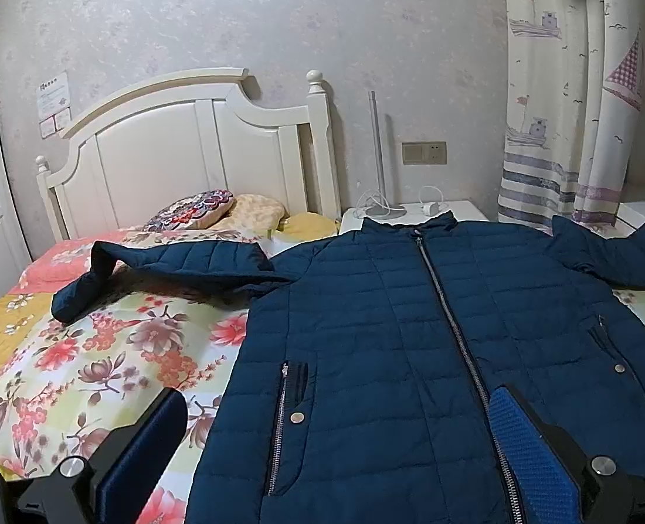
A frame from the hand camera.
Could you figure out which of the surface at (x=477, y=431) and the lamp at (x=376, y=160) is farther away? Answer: the lamp at (x=376, y=160)
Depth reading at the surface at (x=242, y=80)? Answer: 127 cm
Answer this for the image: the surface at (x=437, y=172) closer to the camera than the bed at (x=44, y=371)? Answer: nope
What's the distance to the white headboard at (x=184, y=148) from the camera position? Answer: 140 cm
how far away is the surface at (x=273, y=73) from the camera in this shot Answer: 128 cm
